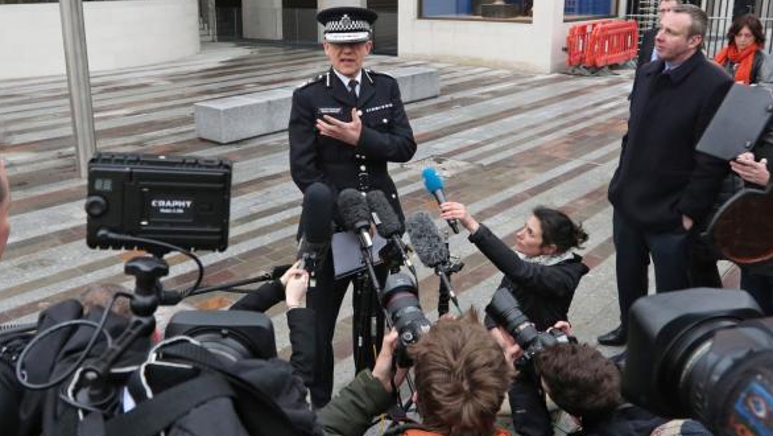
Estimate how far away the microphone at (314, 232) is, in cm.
212.9
